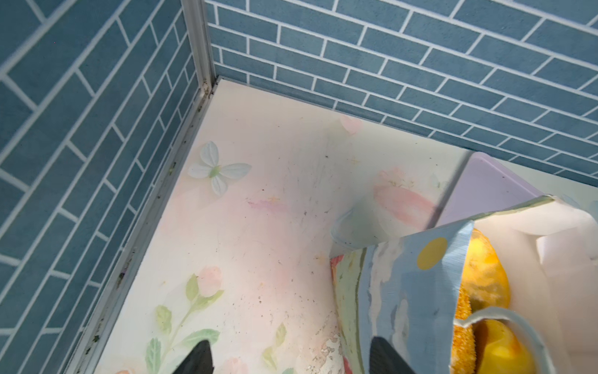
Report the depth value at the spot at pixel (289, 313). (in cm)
39.7 centimetres.

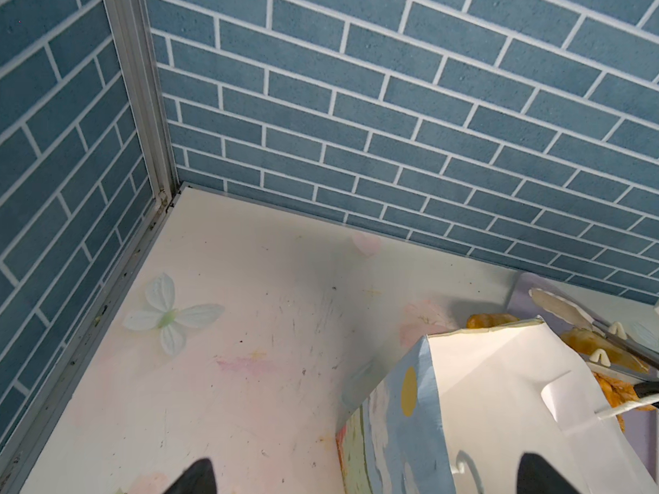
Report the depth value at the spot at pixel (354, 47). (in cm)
44.8 centimetres.

